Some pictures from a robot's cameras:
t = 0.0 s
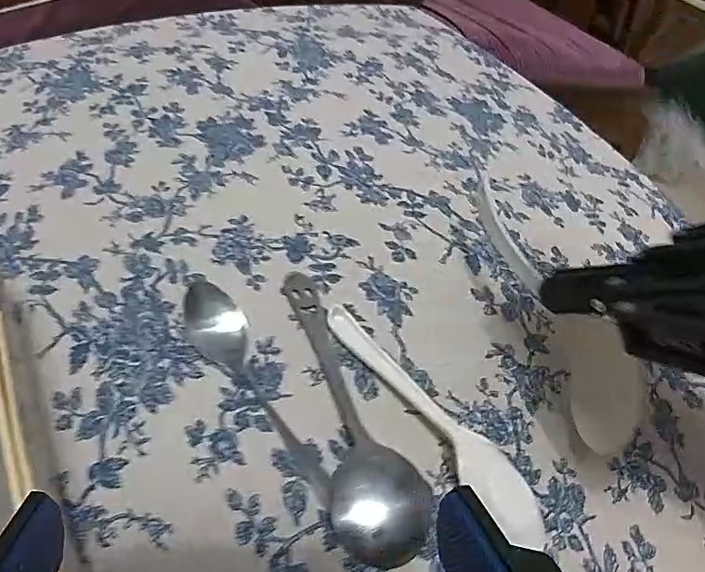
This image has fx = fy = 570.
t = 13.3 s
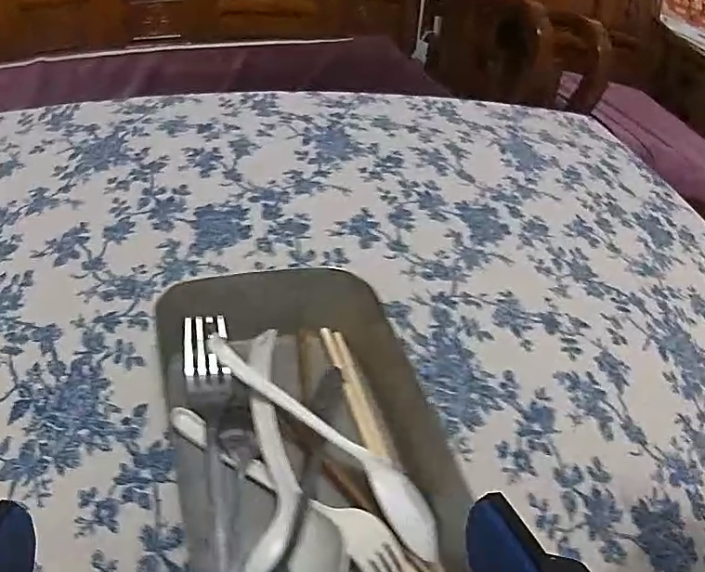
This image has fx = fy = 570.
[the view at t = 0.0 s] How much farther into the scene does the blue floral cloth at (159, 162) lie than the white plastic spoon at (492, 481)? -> 5.6 in
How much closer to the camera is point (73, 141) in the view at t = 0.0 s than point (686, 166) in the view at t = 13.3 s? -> 25.7 in
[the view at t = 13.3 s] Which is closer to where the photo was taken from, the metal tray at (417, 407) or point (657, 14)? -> the metal tray at (417, 407)
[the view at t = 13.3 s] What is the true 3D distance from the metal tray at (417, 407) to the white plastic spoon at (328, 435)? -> 1.9 in
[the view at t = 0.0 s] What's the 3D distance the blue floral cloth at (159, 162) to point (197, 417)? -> 8.1 in
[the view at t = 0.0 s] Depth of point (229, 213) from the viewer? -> 13.5 in
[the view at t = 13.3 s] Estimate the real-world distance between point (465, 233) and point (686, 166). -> 33.3 in
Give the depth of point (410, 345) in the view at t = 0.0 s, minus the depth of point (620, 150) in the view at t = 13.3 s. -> -17.7 in
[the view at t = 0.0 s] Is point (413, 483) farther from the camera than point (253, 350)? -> nope
